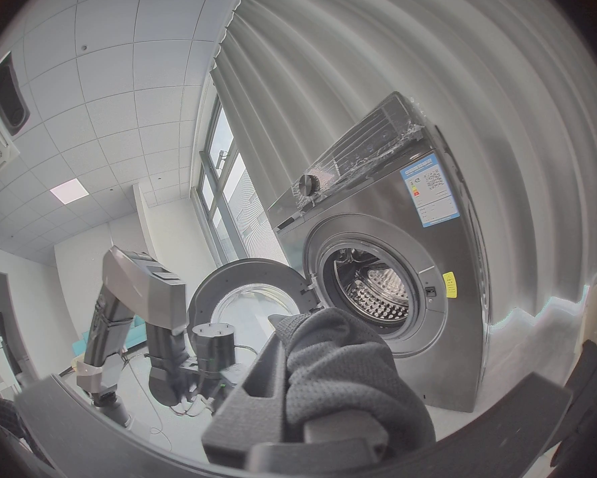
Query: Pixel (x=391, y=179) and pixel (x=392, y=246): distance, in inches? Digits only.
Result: 6
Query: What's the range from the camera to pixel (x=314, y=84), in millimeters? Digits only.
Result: 769
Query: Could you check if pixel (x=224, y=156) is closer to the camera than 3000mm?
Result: yes
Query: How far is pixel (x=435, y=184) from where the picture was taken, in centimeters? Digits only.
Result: 23
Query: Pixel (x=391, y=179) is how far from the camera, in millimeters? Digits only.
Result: 291
